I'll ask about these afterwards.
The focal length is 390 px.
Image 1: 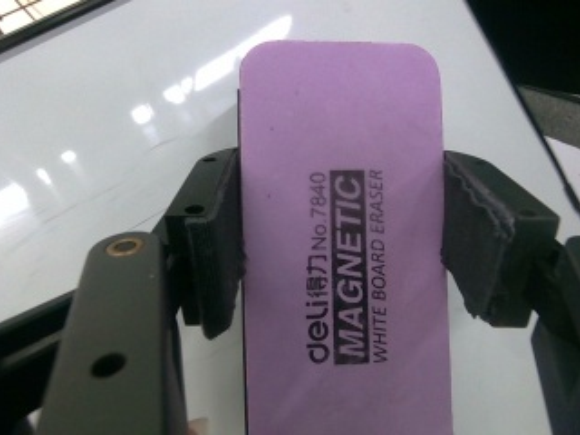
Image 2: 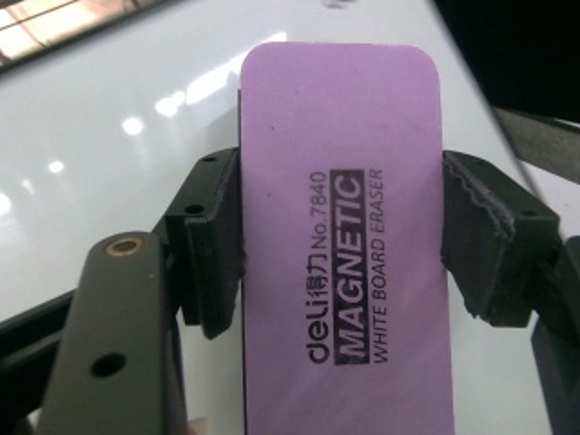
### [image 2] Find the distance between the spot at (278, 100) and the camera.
Approximately 0.102 m.

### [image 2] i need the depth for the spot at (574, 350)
The spot at (574, 350) sits about 0.067 m away.

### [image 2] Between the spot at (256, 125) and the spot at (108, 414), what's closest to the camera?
I'd say the spot at (108, 414).

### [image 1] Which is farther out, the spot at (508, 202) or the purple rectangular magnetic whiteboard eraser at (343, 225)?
My answer is the purple rectangular magnetic whiteboard eraser at (343, 225).

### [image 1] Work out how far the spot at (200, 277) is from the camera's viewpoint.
Depth: 0.079 m.

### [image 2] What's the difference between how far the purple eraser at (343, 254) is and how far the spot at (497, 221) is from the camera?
I'd say 0.026 m.

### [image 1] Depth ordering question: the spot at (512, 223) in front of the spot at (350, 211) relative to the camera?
Yep.

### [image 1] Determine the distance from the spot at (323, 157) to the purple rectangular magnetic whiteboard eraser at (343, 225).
That's roughly 0.019 m.

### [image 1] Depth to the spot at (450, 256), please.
Close to 0.098 m.

